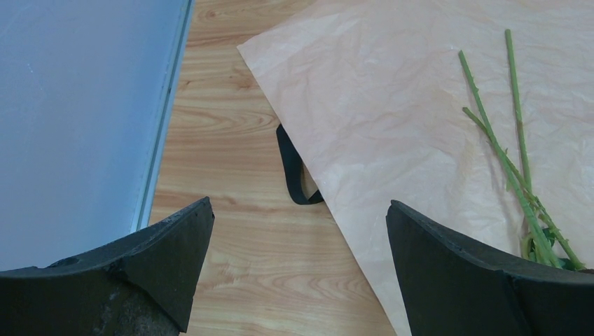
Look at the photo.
[request] To grab the stem seen at <541, 241>, do I steer left or right?
[reply] Right
[request] Along the approach vector, what's the offset from the TCP to the stem seen at <541, 241>? A rough figure will do. Spell it out.
[reply] Five centimetres
